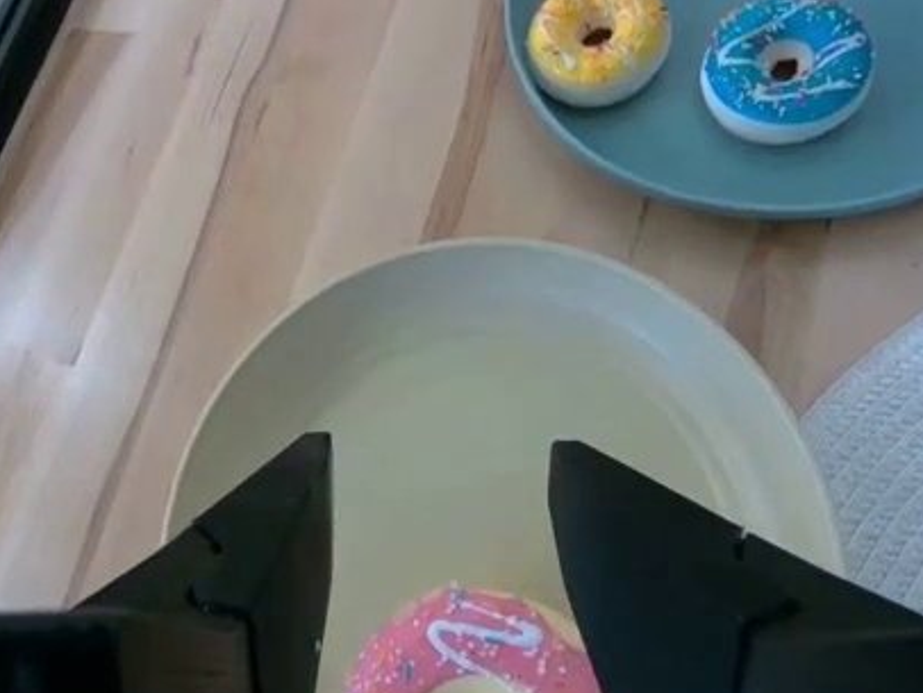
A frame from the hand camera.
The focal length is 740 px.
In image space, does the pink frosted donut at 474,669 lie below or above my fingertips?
below
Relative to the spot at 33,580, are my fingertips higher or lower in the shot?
higher
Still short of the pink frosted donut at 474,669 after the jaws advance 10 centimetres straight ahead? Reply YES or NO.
NO
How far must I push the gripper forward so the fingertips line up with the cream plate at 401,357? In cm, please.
13.9 centimetres
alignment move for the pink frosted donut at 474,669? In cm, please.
right 1.3 centimetres, then down 8.9 centimetres
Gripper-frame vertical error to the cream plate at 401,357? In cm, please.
down 3.6 centimetres
